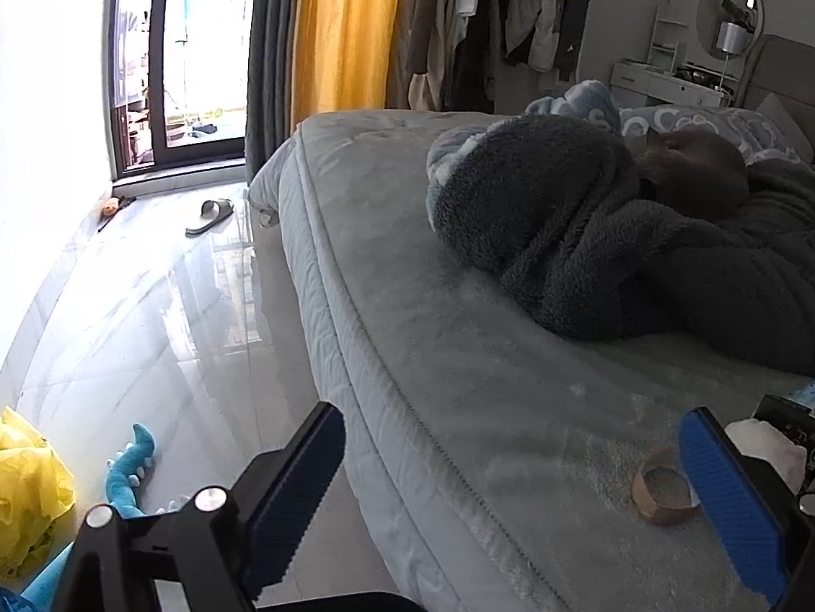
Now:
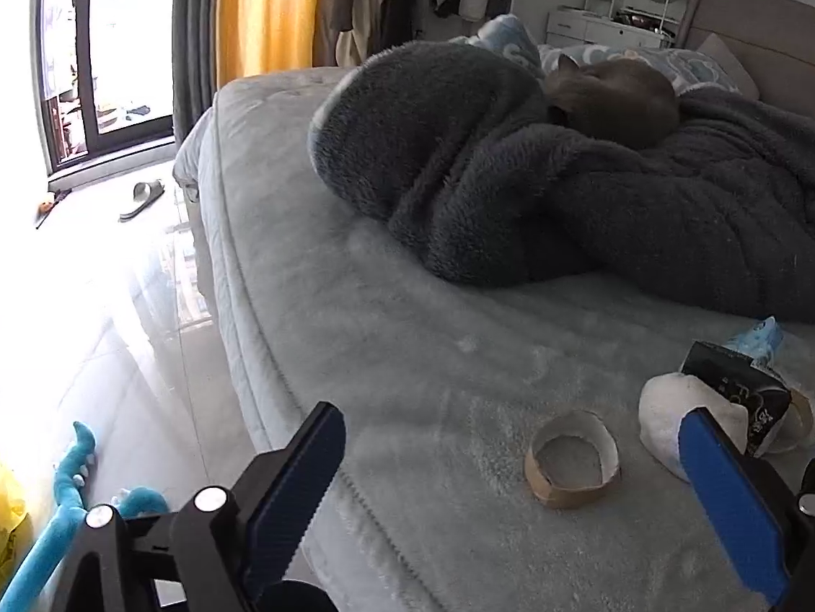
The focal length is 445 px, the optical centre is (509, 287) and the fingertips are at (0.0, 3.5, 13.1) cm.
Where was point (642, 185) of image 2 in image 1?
[724, 258]
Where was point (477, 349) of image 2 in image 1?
[587, 394]
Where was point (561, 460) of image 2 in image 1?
[660, 487]
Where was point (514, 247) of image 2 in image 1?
[617, 307]
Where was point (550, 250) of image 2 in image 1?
[641, 310]
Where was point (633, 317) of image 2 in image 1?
[709, 372]
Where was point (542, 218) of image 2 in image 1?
[636, 282]
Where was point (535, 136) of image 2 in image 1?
[641, 213]
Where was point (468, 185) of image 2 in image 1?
[584, 252]
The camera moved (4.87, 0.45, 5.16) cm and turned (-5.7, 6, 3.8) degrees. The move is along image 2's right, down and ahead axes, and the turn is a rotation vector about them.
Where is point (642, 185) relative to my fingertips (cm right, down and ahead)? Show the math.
Match in image 1: (724, 258)
Lens distortion: too large to triangulate
Depth by eye ≈ 33.1 cm
Right of the camera ≈ 10.4 cm
Down from the camera ≈ -8.0 cm
Offset = (right, down, depth) - fingertips = (10.4, -8.0, 33.1) - (0.0, 3.5, 13.1) = (10.4, -11.5, 20.0) cm
Between the fingers? no
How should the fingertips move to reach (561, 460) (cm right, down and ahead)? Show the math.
Match in image 1: (660, 487)
Lens distortion: too large to triangulate
Depth by eye ≈ 22.3 cm
Right of the camera ≈ 2.8 cm
Down from the camera ≈ 9.2 cm
Offset = (right, down, depth) - fingertips = (2.8, 9.2, 22.3) - (0.0, 3.5, 13.1) = (2.8, 5.7, 9.2) cm
Between the fingers? no
